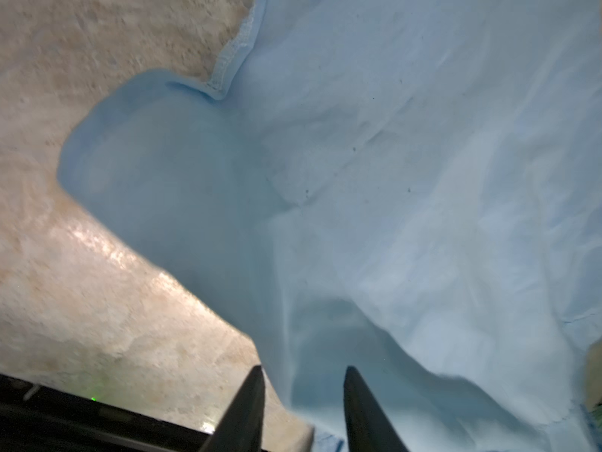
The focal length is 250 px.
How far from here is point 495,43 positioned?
0.195 m

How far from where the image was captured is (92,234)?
150 mm

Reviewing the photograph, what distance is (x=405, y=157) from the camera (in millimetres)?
197

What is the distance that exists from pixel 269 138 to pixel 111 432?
0.225 meters

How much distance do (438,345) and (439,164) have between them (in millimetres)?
175

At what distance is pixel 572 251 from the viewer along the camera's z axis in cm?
29.4

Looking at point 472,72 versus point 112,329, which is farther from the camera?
point 472,72

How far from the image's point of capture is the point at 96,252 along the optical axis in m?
0.153

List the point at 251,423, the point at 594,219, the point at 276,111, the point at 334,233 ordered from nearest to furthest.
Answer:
1. the point at 251,423
2. the point at 276,111
3. the point at 334,233
4. the point at 594,219

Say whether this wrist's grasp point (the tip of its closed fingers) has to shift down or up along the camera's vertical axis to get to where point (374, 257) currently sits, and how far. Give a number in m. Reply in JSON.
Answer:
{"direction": "up", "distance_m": 0.029}

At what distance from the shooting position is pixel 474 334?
273 millimetres

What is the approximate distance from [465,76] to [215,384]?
29.9 centimetres

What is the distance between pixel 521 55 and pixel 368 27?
0.138 m

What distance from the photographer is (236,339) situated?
0.653ft

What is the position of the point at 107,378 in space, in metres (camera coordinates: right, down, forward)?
(-0.132, 0.097, 0.172)

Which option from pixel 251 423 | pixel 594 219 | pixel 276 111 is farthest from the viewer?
pixel 594 219

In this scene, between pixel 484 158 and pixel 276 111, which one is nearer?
pixel 276 111

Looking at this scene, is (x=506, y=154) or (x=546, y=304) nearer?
(x=506, y=154)

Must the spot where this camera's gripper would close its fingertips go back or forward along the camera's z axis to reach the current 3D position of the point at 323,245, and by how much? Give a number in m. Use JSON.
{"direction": "forward", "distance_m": 0.102}

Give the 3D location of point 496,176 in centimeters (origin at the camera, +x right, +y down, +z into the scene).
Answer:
(17.5, -4.1, 22.5)

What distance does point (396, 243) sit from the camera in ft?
0.690

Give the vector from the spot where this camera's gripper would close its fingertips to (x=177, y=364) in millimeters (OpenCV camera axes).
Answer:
(-92, 43, 94)

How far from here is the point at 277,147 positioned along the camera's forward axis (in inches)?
6.66

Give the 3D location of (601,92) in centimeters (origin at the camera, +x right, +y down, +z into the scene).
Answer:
(28.4, -11.8, 24.0)

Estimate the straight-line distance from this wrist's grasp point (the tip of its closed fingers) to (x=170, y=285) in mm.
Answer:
121

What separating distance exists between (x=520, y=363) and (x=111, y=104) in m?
0.482

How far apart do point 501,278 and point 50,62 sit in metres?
0.381
